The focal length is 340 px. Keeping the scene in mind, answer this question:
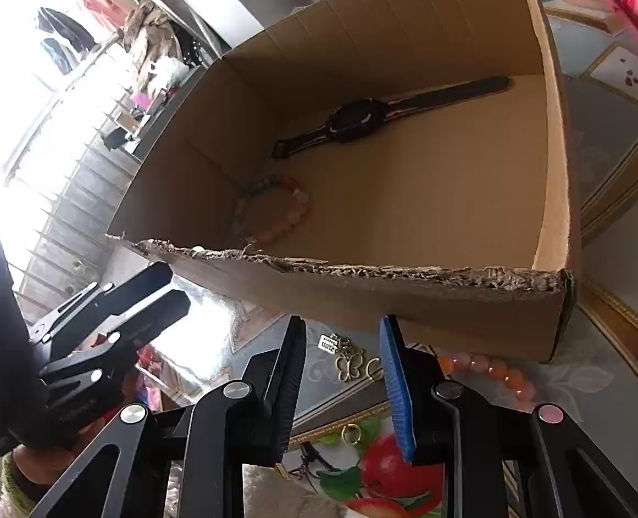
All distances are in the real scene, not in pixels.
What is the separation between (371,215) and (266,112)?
0.21 metres

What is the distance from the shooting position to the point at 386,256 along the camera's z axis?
20.3 cm

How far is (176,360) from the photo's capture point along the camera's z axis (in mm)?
305

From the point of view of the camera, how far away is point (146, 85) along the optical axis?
1.72m

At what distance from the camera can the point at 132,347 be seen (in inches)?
6.88

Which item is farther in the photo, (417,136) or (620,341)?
(417,136)

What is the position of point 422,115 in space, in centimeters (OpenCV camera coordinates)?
(7.9, -11.1, 23.5)

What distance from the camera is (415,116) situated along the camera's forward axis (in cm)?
23.9

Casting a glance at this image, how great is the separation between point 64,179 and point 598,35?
2.73 metres

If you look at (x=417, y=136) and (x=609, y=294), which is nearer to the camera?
(x=609, y=294)

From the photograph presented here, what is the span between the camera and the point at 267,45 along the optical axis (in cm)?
27.1

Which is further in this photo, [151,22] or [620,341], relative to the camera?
[151,22]

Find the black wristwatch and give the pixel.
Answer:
(362, 118)

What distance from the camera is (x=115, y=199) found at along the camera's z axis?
2.21 m

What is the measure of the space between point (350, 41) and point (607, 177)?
21.8cm

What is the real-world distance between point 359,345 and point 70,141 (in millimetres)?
2669

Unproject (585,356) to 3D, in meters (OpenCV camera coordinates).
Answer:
(0.117, 0.046, 0.111)

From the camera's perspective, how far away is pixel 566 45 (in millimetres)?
171

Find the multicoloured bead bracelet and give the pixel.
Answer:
(271,209)
